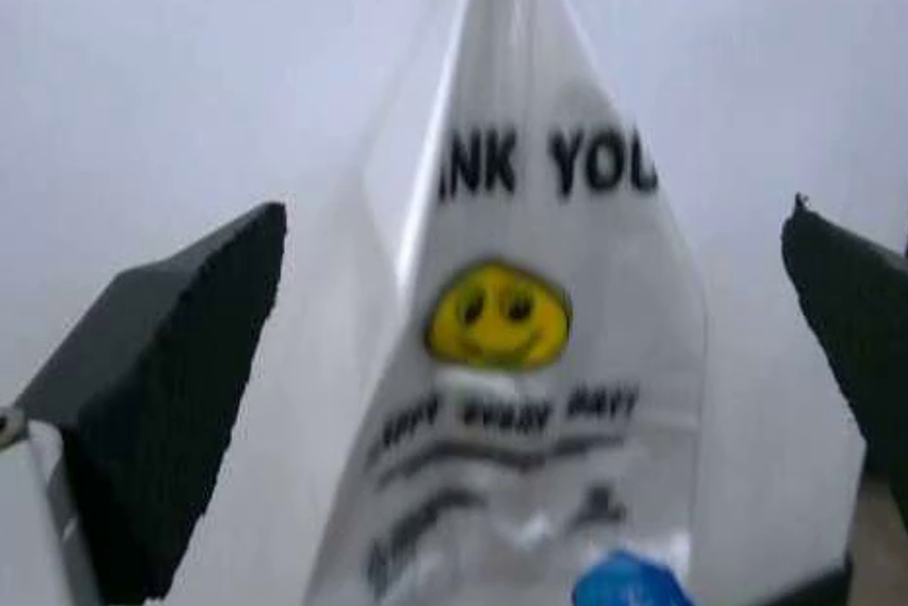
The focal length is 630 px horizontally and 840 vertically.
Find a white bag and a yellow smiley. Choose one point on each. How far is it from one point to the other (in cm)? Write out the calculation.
White bag: at (511, 505), depth ≈ 48.1 cm
Yellow smiley: at (497, 318), depth ≈ 45.4 cm
Difference across the image ≈ 11.0 cm
Depth difference = 48.1 - 45.4 = 2.7 cm
Straight-line distance = √(difference across the image² + depth difference²) = √(11.0² + 2.7²) = 11.3 cm
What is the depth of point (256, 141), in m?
0.370
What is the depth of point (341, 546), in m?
0.405
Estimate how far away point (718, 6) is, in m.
0.496
